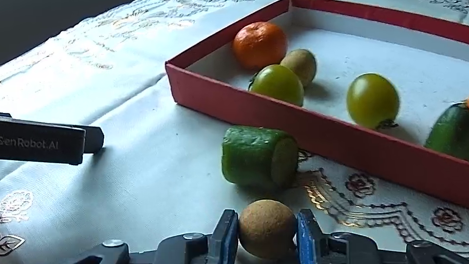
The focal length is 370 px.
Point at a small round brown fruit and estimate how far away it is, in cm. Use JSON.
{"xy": [268, 229], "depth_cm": 12.8}
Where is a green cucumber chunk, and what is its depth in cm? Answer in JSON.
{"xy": [259, 156], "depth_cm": 18.2}
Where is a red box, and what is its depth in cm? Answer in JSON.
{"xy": [392, 156], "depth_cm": 18.0}
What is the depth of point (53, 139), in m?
0.16
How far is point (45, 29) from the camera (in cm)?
77.3
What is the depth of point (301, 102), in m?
0.24
